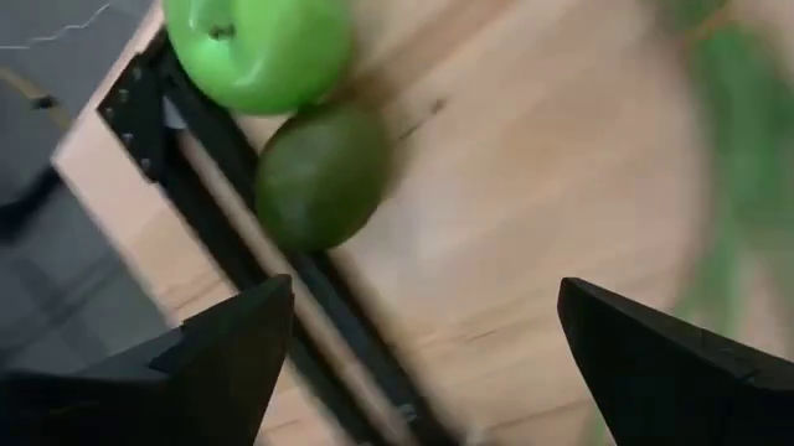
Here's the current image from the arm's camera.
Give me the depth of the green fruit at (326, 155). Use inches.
8.0 in
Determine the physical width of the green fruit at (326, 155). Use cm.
7.2 cm
